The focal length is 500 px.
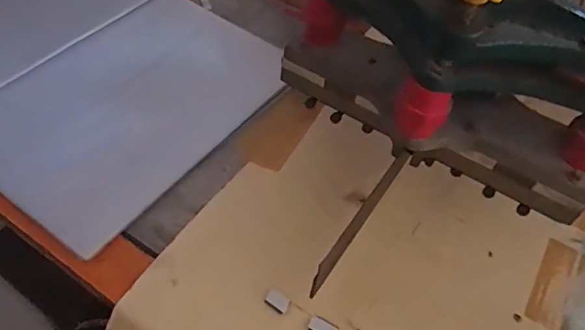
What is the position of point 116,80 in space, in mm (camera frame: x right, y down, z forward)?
(-199, -96, 556)

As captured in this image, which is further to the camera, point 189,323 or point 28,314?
point 28,314

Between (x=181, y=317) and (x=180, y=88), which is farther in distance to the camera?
(x=180, y=88)

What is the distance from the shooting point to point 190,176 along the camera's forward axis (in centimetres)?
48.6

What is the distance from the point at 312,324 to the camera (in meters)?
0.391

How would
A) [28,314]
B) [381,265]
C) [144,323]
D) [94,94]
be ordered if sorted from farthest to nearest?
[28,314] → [94,94] → [381,265] → [144,323]

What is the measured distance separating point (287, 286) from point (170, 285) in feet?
0.321

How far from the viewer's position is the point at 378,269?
43.1 cm

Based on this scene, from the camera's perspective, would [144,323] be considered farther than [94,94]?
No

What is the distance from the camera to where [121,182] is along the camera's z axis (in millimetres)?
512

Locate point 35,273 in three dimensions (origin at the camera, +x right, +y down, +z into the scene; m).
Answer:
(-0.652, 0.275, 1.238)

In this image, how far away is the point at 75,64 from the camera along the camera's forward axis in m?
0.568

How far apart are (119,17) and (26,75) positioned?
13.7 cm

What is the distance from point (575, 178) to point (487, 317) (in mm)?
138

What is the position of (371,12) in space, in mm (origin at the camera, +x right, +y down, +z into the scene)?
(63, -121, 397)

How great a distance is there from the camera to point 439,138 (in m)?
0.375

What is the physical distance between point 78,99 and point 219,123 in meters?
0.155

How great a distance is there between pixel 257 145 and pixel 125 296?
199 millimetres

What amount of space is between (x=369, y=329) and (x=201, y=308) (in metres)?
0.137

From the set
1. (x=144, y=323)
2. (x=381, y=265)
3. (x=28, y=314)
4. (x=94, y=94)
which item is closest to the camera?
(x=144, y=323)

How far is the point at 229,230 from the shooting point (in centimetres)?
44.9

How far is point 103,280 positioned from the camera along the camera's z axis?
408 mm

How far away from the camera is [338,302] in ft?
1.342
